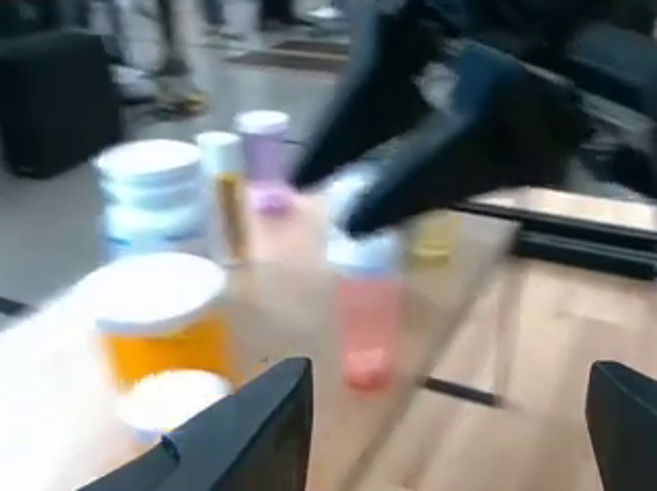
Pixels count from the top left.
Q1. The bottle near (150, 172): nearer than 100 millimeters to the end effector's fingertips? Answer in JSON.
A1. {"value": false}

